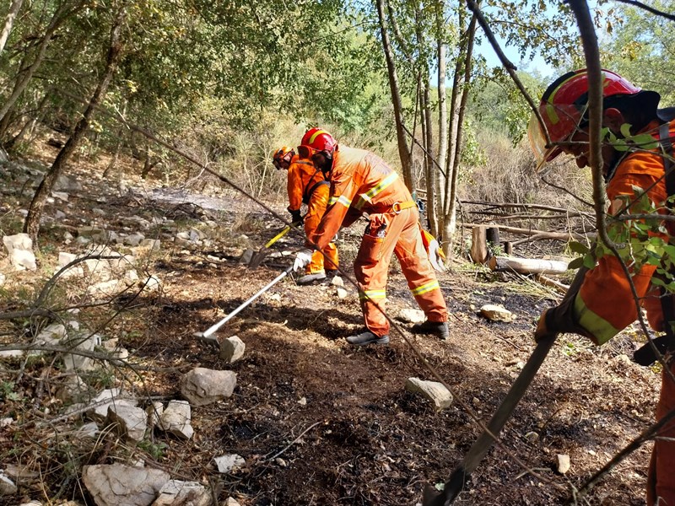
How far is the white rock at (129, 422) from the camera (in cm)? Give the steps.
Opposite edges: (107, 418), (147, 418)
Actual size: about 18.7 cm
Size in the image = 147 - 107 = 40 px
Focal length: about 490 px
Depth = focal length * actual size / size in the image = 490 * 18.7 / 40 = 229.1 cm
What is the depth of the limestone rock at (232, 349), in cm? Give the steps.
Opposite edges: (233, 335), (232, 363)
Actual size: about 18.7 cm
Size in the image = sqrt((233 - 232)^2 + (363 - 335)^2) = 28 px
Depth = focal length * actual size / size in the image = 490 * 18.7 / 28 = 327.2 cm
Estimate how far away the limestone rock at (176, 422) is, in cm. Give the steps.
Opposite edges: (182, 400), (182, 438)
Actual size: about 19.6 cm
Size in the image = 438 - 400 = 38 px
Depth = focal length * actual size / size in the image = 490 * 19.6 / 38 = 252.7 cm
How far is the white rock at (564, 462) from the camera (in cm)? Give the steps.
Opposite edges: (563, 454), (563, 474)
Actual size: about 10.3 cm
Size in the image = 474 - 454 = 20 px
Depth = focal length * actual size / size in the image = 490 * 10.3 / 20 = 252.3 cm
